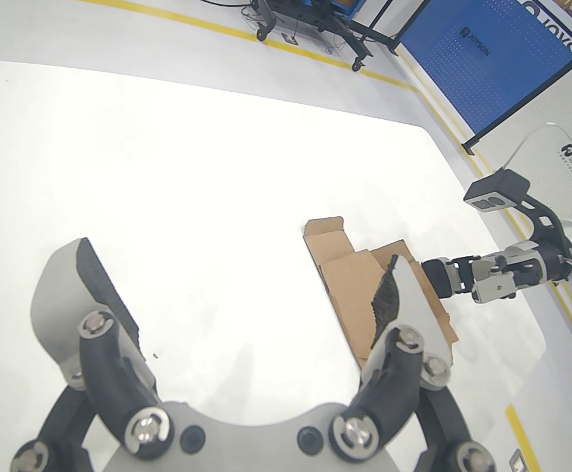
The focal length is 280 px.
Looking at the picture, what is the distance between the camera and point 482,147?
2826 mm

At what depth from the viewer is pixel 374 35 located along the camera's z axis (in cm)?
313.5

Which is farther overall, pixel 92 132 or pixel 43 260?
pixel 92 132

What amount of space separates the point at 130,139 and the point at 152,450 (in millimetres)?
324

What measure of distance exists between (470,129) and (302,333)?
132.82 inches

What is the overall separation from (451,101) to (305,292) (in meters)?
3.47

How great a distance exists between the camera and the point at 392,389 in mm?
72

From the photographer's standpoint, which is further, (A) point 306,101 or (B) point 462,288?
(A) point 306,101

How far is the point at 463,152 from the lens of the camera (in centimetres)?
287.2

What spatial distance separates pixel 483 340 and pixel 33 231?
64.5cm

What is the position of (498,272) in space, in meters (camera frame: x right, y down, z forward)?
(0.248, 0.043, 0.337)

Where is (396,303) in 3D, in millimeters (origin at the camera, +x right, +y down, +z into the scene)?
(40, 25, 103)

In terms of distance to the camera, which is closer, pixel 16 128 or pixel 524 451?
pixel 16 128

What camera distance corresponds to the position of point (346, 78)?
2.33m

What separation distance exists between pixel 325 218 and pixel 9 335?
1.130ft

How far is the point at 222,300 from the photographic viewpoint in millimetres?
269

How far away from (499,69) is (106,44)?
10.456ft

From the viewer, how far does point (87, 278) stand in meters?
0.08

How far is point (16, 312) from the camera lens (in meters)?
0.18

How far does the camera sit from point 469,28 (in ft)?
8.96

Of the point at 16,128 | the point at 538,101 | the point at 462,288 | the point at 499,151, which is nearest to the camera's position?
the point at 16,128

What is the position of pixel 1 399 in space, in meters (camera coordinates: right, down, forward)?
(-0.194, 0.112, 0.151)

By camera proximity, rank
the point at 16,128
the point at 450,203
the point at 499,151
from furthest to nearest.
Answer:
the point at 499,151, the point at 450,203, the point at 16,128
